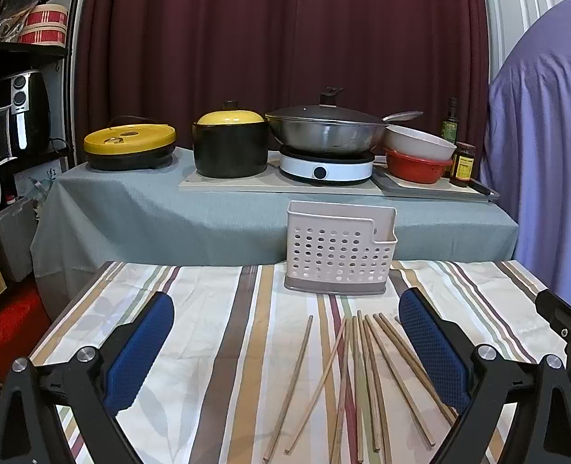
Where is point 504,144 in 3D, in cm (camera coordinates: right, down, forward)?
(79.2, -30.0, 73.7)

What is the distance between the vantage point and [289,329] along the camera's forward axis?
15.74 inches

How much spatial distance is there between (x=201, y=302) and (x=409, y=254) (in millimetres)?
480

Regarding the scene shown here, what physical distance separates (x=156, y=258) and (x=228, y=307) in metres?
0.32

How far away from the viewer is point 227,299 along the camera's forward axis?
1.504 feet

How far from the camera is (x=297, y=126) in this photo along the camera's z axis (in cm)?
60.5

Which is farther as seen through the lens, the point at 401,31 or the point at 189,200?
the point at 401,31

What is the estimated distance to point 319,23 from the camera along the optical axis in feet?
2.69

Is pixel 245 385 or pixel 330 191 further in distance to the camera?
pixel 330 191

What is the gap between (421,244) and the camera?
24.27 inches

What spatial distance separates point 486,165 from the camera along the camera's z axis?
863mm

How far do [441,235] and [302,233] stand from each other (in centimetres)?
38.8

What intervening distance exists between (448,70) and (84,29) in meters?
1.53

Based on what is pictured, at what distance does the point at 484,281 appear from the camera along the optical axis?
0.49 metres

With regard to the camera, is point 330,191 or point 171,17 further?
point 171,17

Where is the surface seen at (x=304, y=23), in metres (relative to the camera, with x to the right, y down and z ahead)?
(0.072, -0.768, 0.819)

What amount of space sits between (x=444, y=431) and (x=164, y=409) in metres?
0.32

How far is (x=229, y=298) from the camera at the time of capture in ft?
1.51

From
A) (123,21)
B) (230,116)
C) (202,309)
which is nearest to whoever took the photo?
(202,309)

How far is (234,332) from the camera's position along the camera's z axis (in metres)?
0.39

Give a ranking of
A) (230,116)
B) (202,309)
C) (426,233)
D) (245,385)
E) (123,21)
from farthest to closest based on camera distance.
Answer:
(123,21) > (230,116) > (426,233) > (202,309) > (245,385)

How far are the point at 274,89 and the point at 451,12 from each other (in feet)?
2.73

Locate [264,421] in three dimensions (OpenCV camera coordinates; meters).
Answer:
(-0.023, 0.211, 0.257)
